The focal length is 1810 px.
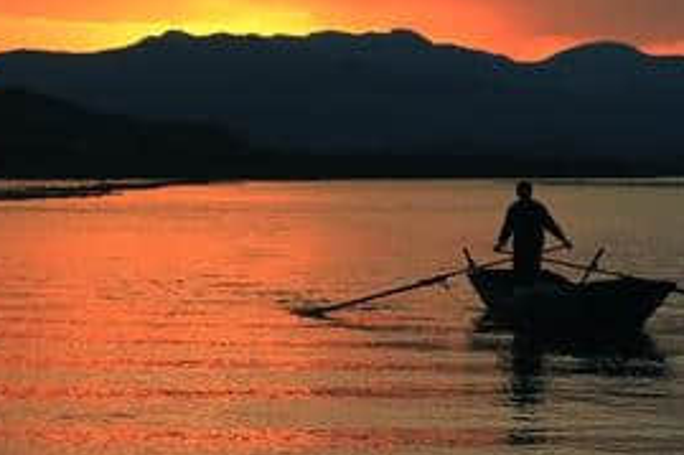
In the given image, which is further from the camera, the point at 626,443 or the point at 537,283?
the point at 537,283

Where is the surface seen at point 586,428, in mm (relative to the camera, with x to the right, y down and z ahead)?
(3171, 2610, 23550)

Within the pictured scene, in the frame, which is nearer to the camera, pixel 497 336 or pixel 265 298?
pixel 497 336

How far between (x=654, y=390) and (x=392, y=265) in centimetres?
3902

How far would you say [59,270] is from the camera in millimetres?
60798

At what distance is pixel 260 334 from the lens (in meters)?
37.6

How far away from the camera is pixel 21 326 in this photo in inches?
1542

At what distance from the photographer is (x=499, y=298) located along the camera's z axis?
38970mm

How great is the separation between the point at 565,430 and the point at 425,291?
28.9 meters

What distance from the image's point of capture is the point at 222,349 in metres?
34.1

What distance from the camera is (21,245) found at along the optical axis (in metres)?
79.3

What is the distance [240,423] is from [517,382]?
21.2ft

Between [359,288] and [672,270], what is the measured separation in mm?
15139

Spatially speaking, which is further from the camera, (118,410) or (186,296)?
(186,296)

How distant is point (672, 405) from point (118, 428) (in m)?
8.07

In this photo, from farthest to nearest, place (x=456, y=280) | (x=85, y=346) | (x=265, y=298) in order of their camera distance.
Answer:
(x=456, y=280) → (x=265, y=298) → (x=85, y=346)

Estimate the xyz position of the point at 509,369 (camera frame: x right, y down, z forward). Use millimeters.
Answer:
(2844, 2413, 30686)

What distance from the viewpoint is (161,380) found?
28.8 meters

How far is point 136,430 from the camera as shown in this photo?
2301cm

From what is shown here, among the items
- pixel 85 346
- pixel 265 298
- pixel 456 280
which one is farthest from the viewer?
pixel 456 280

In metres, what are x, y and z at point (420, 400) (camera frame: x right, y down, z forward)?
(1.16, 2.54, 26.58)

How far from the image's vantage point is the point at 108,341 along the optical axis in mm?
35558

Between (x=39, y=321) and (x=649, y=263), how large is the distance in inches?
1366
